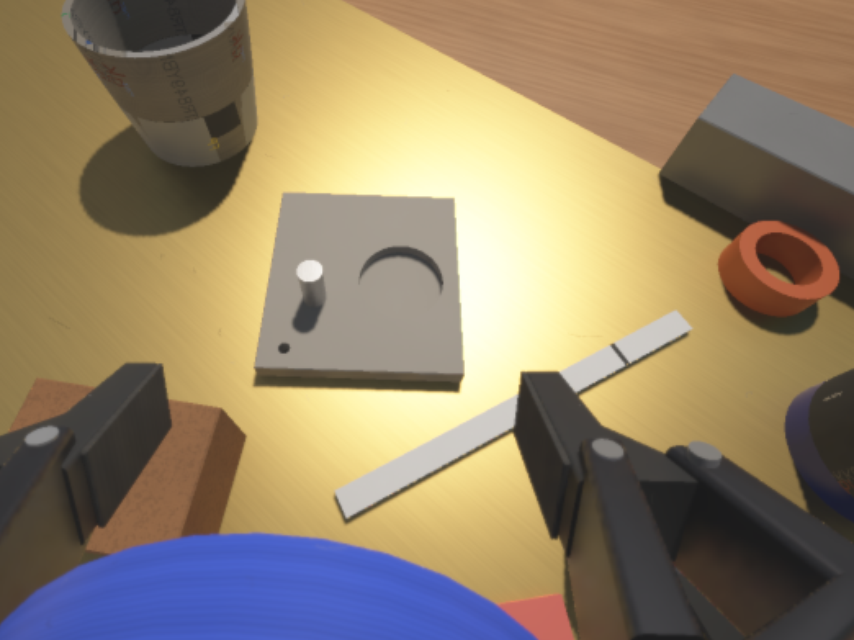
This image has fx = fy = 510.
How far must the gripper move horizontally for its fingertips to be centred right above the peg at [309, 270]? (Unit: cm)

8.9 cm.

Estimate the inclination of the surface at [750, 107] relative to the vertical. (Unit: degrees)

90 degrees.

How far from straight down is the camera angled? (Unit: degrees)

27 degrees.

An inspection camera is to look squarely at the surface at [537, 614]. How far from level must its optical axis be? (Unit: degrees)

90 degrees.

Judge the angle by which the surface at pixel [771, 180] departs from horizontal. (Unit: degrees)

90 degrees.

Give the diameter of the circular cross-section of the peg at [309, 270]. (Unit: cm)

1.2 cm.

